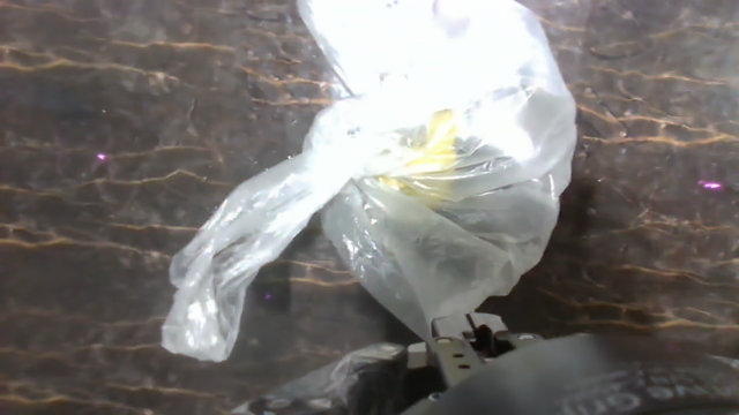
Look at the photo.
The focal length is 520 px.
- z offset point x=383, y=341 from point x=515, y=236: 10.3 centimetres
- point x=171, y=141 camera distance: 42.3 centimetres
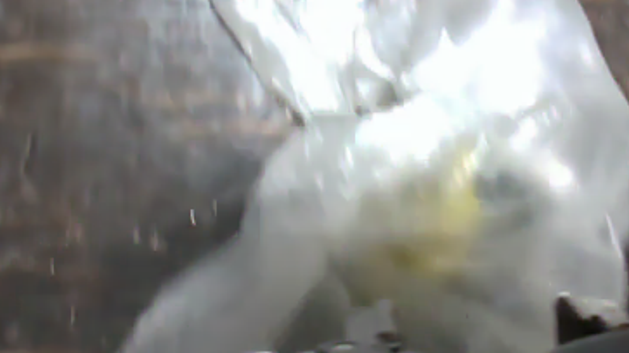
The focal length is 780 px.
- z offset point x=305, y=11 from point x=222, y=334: 11.3 centimetres
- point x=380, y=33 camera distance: 36.9 centimetres
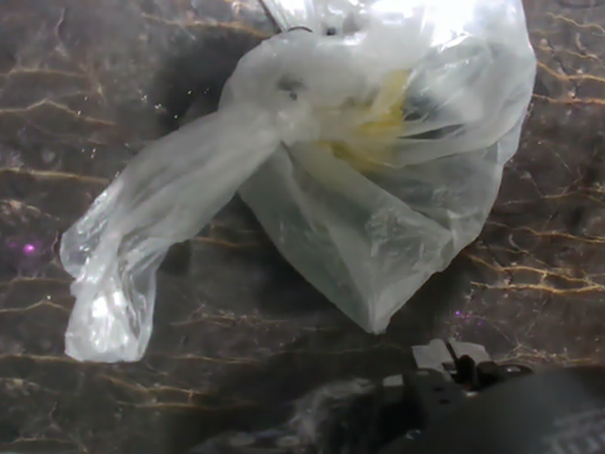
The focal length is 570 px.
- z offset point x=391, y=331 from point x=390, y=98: 16.1 centimetres
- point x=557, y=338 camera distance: 45.9 centimetres
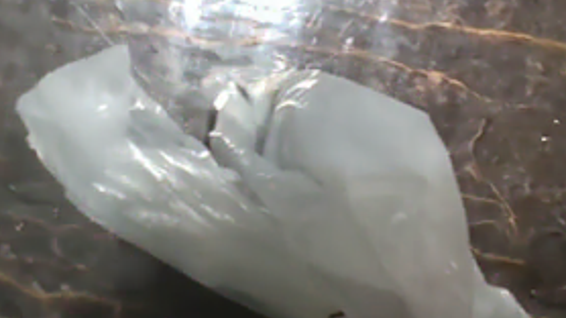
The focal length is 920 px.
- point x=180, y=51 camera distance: 43.3 centimetres
